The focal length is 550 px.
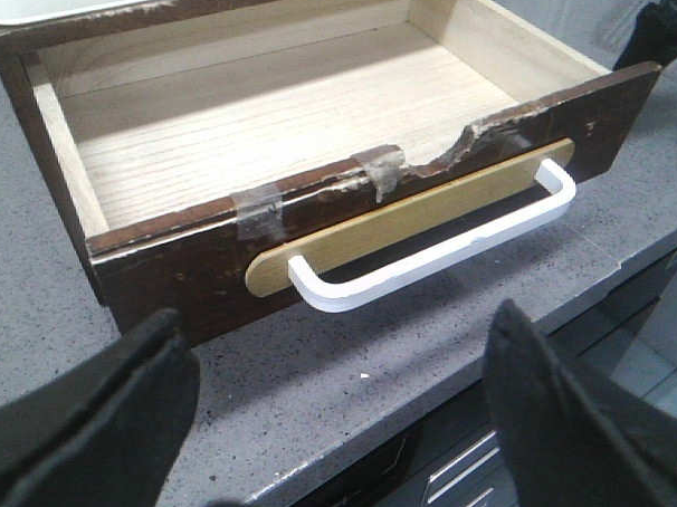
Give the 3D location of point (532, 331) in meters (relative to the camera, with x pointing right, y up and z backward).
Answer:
(0.034, -0.014, -0.097)

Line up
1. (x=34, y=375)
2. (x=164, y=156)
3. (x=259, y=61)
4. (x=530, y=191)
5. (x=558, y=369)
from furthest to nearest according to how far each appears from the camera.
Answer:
(x=259, y=61)
(x=34, y=375)
(x=164, y=156)
(x=530, y=191)
(x=558, y=369)

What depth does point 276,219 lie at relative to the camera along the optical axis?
227 mm

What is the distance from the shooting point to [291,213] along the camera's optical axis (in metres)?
0.229

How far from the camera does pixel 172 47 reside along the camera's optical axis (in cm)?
39.9

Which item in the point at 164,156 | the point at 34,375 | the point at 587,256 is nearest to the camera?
the point at 164,156

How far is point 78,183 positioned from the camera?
244mm

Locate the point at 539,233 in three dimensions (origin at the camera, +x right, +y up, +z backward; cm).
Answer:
(17.2, 1.7, -47.0)

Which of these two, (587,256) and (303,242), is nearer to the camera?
(303,242)

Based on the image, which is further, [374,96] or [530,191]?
[374,96]

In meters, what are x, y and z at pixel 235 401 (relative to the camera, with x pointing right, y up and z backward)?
(-0.067, -0.096, -0.364)

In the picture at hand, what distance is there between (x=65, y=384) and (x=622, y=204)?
0.510m

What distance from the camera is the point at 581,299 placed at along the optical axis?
1.435 feet

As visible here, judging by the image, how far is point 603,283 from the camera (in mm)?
444

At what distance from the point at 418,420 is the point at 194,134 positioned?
0.812 feet

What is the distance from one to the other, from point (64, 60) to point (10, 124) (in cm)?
26.6

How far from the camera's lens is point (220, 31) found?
0.409m

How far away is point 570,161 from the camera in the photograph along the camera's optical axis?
12.50 inches

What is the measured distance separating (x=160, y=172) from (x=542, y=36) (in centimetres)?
26.6

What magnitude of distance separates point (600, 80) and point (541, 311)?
18.4 centimetres

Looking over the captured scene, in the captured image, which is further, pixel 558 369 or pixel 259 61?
pixel 259 61

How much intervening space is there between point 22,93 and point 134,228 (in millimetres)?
149

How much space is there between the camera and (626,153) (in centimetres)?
54.6
